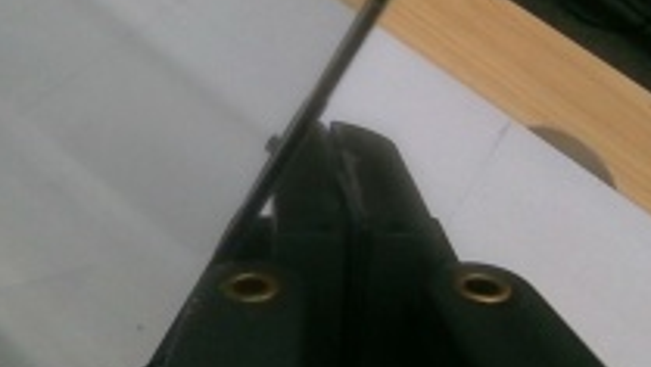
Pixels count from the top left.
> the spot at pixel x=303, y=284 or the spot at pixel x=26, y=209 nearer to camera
the spot at pixel x=303, y=284
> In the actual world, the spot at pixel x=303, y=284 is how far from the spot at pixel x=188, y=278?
11.4 centimeters
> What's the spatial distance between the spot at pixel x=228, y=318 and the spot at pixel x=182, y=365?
0.8 centimeters
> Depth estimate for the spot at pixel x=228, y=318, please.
6.9 centimeters
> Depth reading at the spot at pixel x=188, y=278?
18.2 centimeters
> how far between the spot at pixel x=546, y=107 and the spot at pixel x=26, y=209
21.8 centimeters
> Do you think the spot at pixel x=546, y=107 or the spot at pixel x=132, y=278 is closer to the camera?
the spot at pixel x=132, y=278
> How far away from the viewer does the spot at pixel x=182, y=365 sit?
6.2 centimeters
